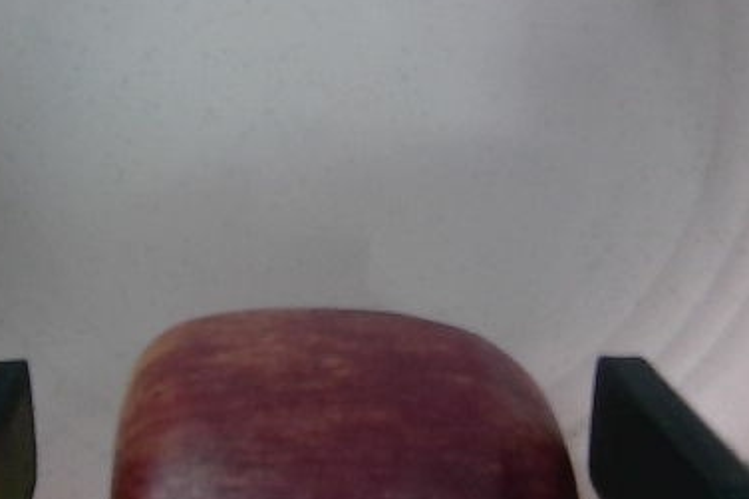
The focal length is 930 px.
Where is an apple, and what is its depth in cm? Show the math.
Position in the image: (334, 472)
Edges: (114, 475), (573, 475)
Span in pixels = 573 - 114 = 459 px
Real span ≈ 6.4 cm
Depth = focal length × real span / span in pixels = 930 × 6.4 / 459 = 13.0 cm
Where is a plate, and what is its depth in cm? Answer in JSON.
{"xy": [136, 8], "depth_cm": 16.4}
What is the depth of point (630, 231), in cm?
17.1
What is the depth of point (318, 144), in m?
0.17
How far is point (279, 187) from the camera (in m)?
0.17
